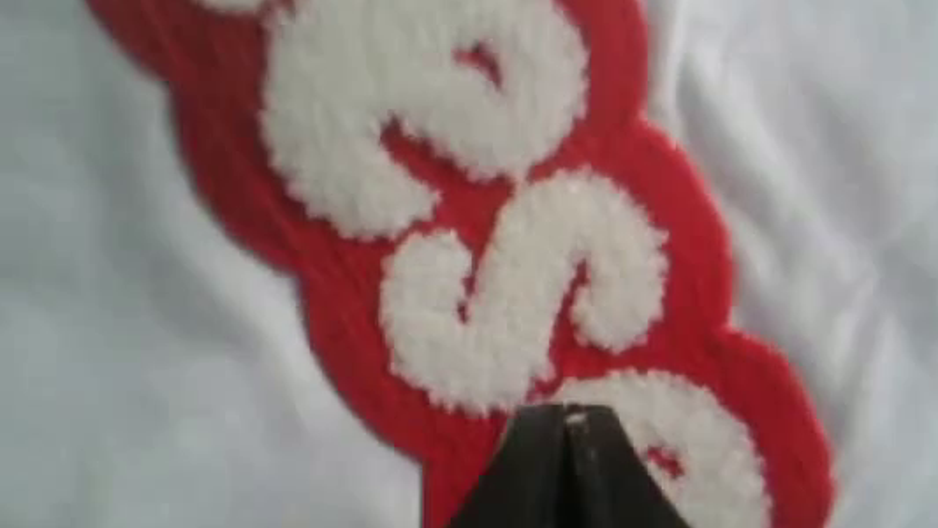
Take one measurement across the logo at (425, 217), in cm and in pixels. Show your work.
Real size ≈ 7.3 cm
Endpoints: (301, 291), (646, 89)
Apparent size = √((646 - 301)² + (291 - 89)²) = 400 px
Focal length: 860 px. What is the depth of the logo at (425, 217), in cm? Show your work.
Depth = focal length · real size / apparent size = 860 · 7.3 / 400 = 15.7 cm
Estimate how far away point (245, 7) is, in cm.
15.2
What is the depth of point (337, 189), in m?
0.155
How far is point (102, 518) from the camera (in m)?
0.151
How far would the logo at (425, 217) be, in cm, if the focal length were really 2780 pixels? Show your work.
Depth = focal length · real size / apparent size = 2780 · 7.3 / 400 = 50.7 cm
